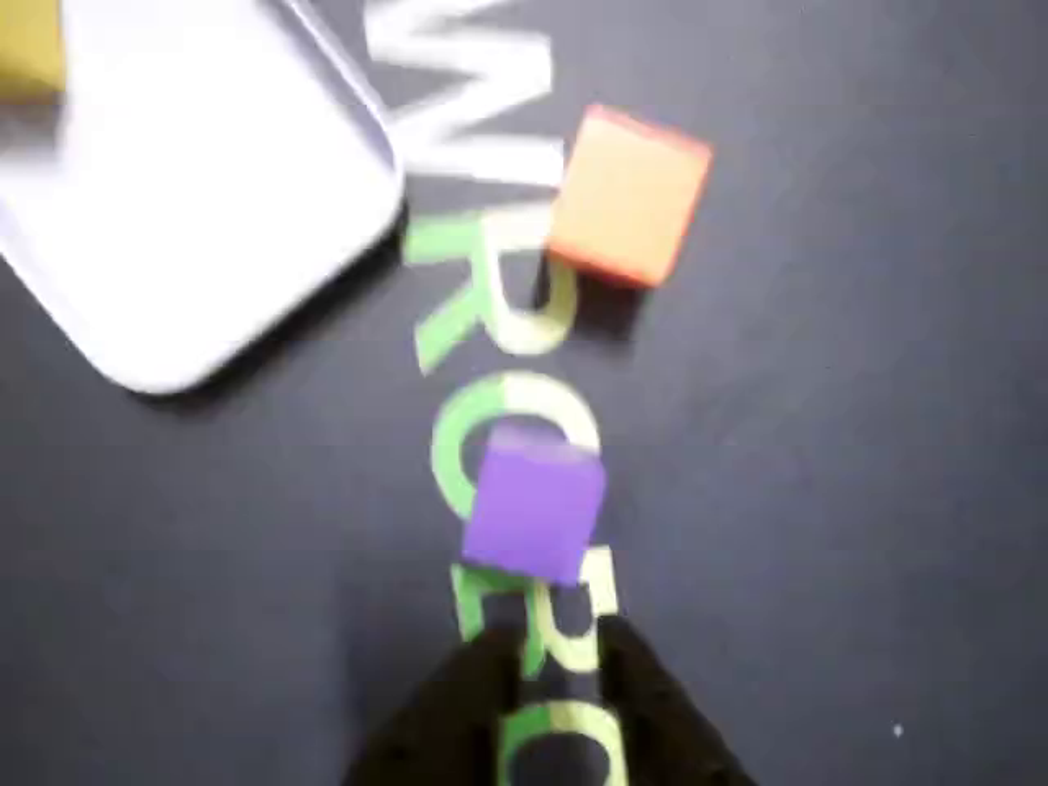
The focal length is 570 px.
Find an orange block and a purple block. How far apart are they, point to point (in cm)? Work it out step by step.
Orange block: pixel (634, 179), depth ~ 10.1 cm
Purple block: pixel (541, 487), depth ~ 11.3 cm
Gap in the image plane ~ 5.9 cm
Depth gap = 11.3 - 10.1 = 1.2 cm
Total distance = sqrt(gap in the image plane**2 + depth gap**2) = sqrt(5.9**2 + 1.2**2) = 6.0 cm
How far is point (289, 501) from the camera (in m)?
0.138
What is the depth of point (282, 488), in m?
0.137
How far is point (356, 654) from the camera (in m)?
0.145
